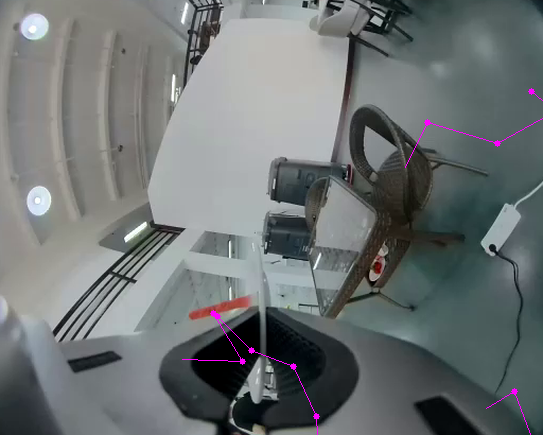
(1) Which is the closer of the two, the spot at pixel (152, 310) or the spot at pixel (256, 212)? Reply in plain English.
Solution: Should be the spot at pixel (152, 310).
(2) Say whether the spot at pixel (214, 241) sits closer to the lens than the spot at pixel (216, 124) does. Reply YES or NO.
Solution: NO
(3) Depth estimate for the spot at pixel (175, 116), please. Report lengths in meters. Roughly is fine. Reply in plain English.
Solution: It's about 2.2m away.
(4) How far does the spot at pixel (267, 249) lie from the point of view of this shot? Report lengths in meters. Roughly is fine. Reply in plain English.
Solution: 2.3m.
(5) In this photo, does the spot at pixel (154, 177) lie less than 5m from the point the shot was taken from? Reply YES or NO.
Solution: YES
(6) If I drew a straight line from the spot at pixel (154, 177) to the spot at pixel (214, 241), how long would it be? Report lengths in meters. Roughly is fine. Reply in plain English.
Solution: roughly 2.4m
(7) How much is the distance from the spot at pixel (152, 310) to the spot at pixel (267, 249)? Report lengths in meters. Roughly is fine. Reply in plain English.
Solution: Around 1.7m.
